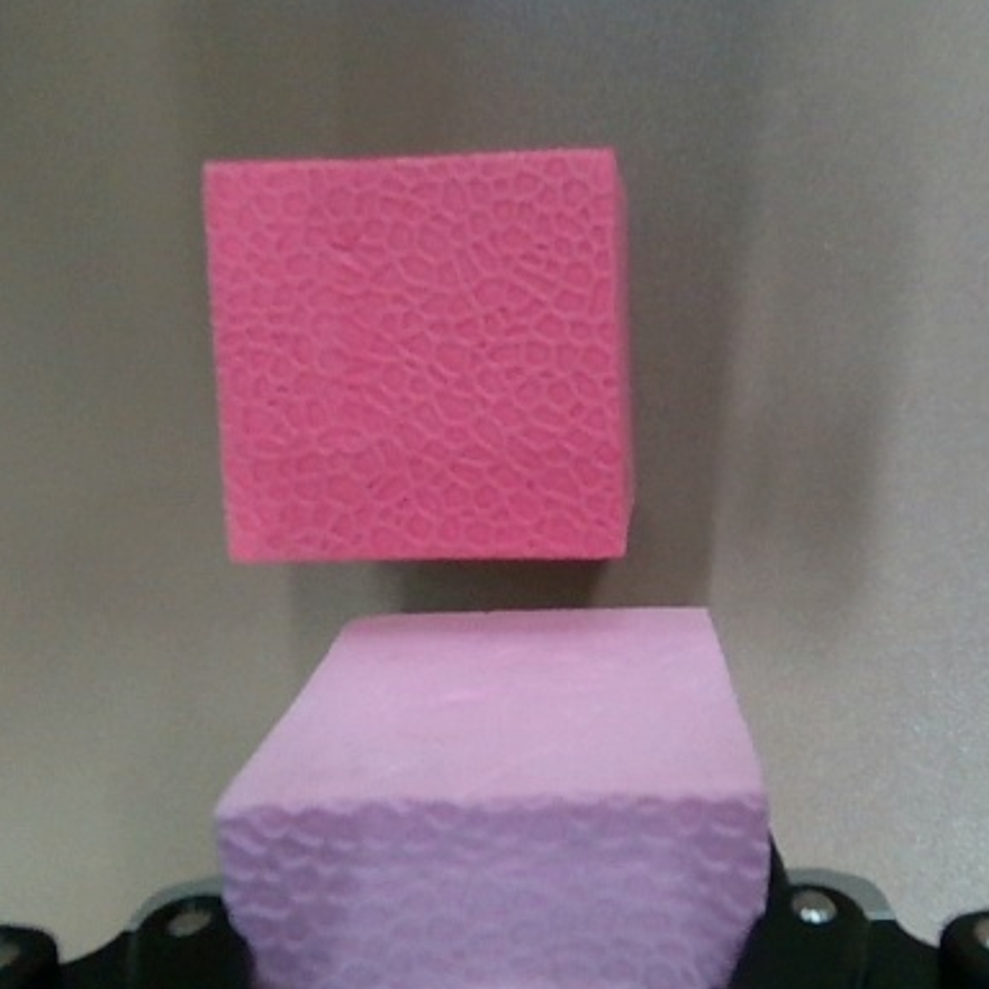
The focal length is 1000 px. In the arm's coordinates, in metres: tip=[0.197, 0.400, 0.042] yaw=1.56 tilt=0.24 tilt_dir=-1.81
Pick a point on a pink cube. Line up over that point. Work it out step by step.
Pink cube: pixel (494, 859)
Spot straight below the gripper: (528, 813)
Gap right in the image ≈ 0.014 m, after correcting for the viewing angle (in raw pixels, the point is left of the landing spot)
Gap up in the image ≈ 0.020 m, after correcting for the viewing angle (in raw pixels, the point is below the landing spot)
Image right, in the arm's axes = (cos(yaw), sin(yaw)) = (cos(1.56), sin(1.56)) = (0.011, 1.000)
Image up, in the arm's axes = (-sin(yaw), cos(yaw)) = (-1.000, 0.011)
Move = gap right · image right + gap up · image up = 0.014 · (0.011, 1.000) + 0.020 · (-1.000, 0.011) = (-0.020, 0.014) m
Goal = tip + move = (0.197, 0.400) + (-0.020, 0.014) = (0.177, 0.414) m
Length of the move = √((-0.020)² + 0.014²) = 0.024 m
Lined up before moving (within 0.02 m)? 0.024 ≥ 0.02, so no
